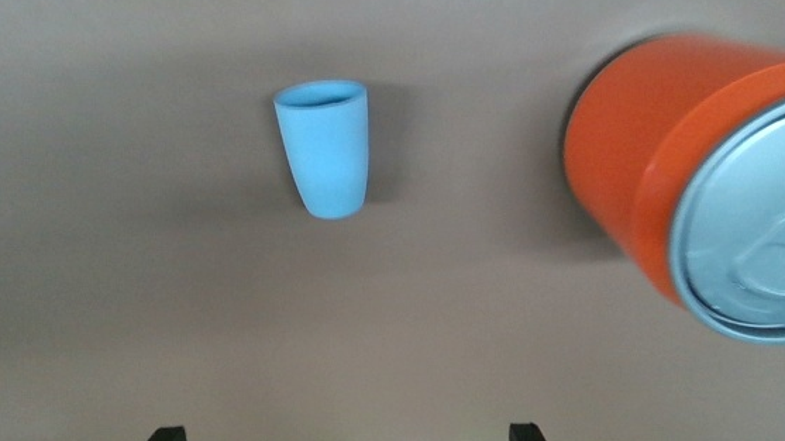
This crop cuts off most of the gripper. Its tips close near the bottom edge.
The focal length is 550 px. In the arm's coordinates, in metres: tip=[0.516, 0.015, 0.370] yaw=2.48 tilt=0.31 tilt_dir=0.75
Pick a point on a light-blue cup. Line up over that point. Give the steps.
Light-blue cup: pixel (323, 116)
Where the gripper would land: (389, 133)
Gap right in the image ~ -0.049 m
Gap up in the image ~ 0.032 m
Image right, in the arm's axes = (cos(yaw), sin(yaw)) = (cos(2.48), sin(2.48)) = (-0.789, 0.614)
Image up, in the arm's axes = (-sin(yaw), cos(yaw)) = (-0.614, -0.789)
Move = gap right * image right + gap up * image up = -0.049 * (-0.789, 0.614) + 0.032 * (-0.614, -0.789) = (0.019, -0.055) m
Goal = tip + move = (0.516, 0.015) + (0.019, -0.055) = (0.535, -0.040) m
Distance to move = sqrt(0.019**2 + (-0.055)**2) = 0.058 m
Lined up before moving (within 0.02 m)? 0.058 >= 0.02, so no
